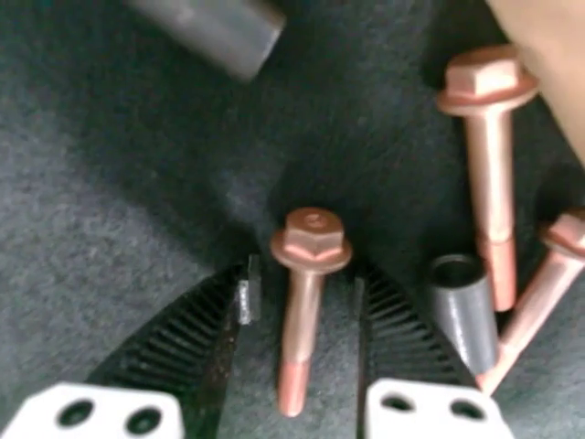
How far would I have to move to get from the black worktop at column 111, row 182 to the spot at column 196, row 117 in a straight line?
0.029 m

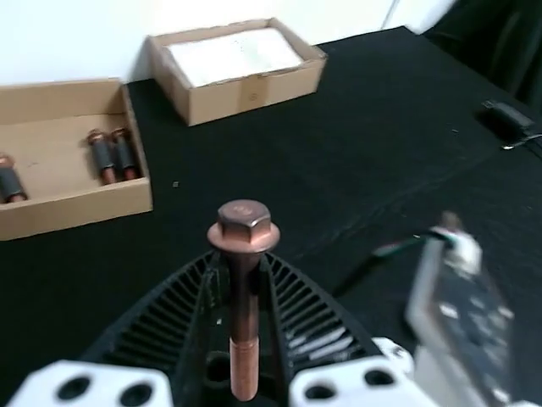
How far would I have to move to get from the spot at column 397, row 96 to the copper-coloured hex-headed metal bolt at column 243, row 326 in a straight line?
0.476 m

